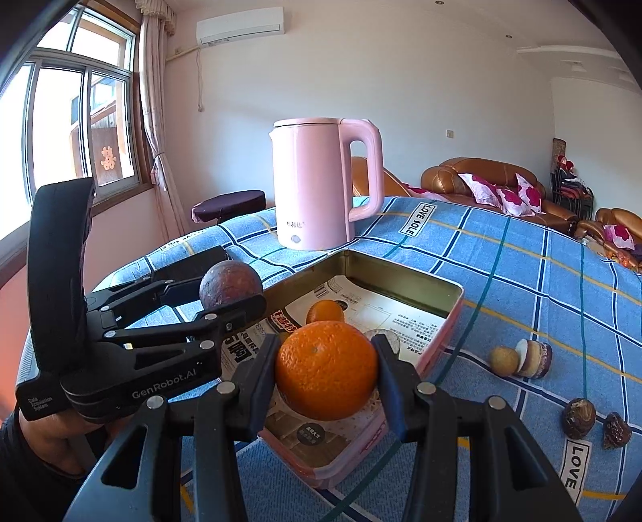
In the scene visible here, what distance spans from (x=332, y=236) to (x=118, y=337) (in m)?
0.347

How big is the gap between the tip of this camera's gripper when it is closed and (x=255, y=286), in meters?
0.072

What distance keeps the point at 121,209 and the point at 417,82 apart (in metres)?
2.881

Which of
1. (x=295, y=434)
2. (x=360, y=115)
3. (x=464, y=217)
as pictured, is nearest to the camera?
(x=295, y=434)

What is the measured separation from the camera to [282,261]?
37.4 cm

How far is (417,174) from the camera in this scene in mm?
2324

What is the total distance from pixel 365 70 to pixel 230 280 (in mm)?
2557

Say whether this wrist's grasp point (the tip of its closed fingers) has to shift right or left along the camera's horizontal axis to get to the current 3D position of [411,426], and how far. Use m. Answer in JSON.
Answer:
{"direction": "right", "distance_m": 0.025}

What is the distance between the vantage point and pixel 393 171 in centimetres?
227.8

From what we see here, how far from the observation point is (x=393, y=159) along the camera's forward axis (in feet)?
7.281

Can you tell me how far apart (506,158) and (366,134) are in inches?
131.85

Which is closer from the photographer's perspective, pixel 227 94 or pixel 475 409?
pixel 475 409

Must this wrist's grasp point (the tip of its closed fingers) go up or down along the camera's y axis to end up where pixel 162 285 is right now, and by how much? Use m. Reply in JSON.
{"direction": "up", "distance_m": 0.030}

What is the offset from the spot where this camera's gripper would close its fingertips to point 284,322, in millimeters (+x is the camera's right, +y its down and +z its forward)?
(-41, 10, 113)

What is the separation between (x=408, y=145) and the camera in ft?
7.095

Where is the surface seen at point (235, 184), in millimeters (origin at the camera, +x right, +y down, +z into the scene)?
(-825, -854, 2077)

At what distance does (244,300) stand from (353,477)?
136 millimetres

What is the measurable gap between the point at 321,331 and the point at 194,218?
1.846 meters

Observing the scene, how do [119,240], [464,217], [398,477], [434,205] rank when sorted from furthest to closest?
[119,240]
[434,205]
[464,217]
[398,477]

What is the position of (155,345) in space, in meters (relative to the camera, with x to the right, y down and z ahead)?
(-0.088, 0.036, 0.103)

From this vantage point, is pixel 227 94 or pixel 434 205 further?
pixel 227 94

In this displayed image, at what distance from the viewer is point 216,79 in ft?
4.999

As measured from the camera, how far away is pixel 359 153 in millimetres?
2143

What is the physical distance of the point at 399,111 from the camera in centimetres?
197.1

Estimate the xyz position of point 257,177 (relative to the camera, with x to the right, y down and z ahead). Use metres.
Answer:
(-0.612, -0.915, 2.093)

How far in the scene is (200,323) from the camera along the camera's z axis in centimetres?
11.9

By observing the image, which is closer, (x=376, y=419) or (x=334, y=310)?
(x=376, y=419)
